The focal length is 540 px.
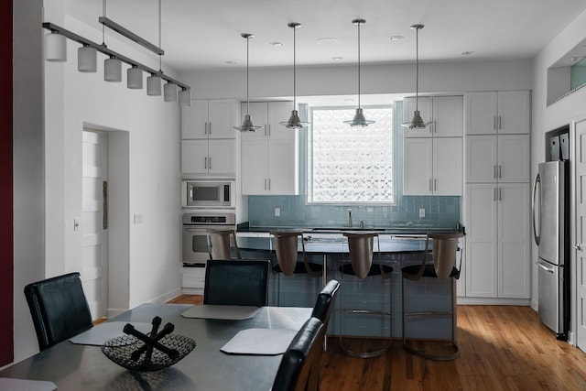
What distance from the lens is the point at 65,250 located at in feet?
15.0

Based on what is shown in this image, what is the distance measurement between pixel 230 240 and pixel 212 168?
2406mm

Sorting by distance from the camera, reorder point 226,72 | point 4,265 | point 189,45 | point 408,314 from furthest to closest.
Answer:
point 226,72, point 189,45, point 408,314, point 4,265

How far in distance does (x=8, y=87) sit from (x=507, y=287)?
5503 mm

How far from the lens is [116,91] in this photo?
540cm

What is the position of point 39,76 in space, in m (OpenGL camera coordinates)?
(-1.88, 0.88, -3.99)

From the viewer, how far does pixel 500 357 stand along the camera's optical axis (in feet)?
14.3

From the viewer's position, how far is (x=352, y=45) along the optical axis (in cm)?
568

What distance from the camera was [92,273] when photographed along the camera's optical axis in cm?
543

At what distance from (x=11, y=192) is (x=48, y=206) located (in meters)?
0.27

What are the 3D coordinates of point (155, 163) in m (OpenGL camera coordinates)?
(-1.60, 0.37, -6.25)

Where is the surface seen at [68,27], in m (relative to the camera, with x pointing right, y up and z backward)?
(-1.93, 1.44, -4.61)

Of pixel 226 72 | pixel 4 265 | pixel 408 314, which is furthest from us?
pixel 226 72

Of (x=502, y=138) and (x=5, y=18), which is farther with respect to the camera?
(x=502, y=138)

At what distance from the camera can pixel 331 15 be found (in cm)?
470

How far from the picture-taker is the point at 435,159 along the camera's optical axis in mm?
6605

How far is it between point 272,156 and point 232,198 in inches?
29.6

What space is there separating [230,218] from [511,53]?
383 cm

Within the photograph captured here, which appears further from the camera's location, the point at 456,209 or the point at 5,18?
the point at 456,209

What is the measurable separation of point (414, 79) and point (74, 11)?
385 centimetres

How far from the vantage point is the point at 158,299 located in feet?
20.8

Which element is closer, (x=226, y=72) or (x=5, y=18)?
(x=5, y=18)

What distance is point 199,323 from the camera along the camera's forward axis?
2664 mm
